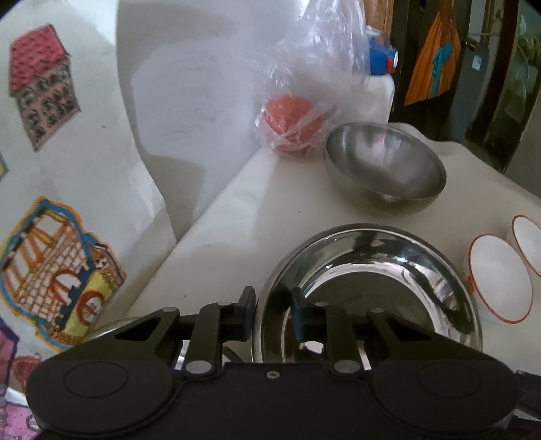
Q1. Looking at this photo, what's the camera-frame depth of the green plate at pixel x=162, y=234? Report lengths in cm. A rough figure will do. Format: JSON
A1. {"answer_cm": null}

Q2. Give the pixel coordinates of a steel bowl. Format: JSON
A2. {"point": [385, 166]}

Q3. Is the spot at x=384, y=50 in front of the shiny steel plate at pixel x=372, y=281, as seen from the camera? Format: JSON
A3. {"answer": false}

